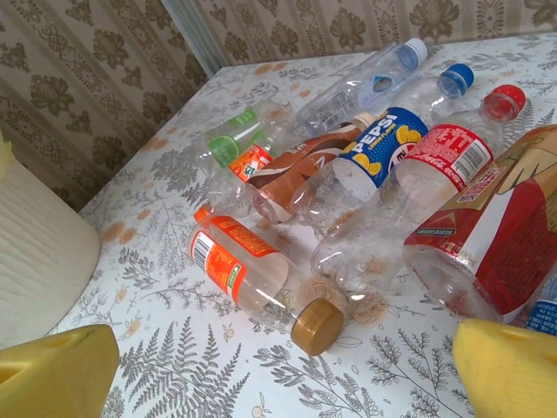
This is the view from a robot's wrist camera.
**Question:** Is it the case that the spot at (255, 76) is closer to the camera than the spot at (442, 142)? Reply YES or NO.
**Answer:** NO

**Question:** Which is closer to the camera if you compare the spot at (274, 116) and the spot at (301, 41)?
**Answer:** The spot at (274, 116)

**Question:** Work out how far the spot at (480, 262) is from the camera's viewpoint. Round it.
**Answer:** 19 cm

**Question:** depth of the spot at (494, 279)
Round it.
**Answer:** 19 cm

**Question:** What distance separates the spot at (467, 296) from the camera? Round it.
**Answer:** 20 cm

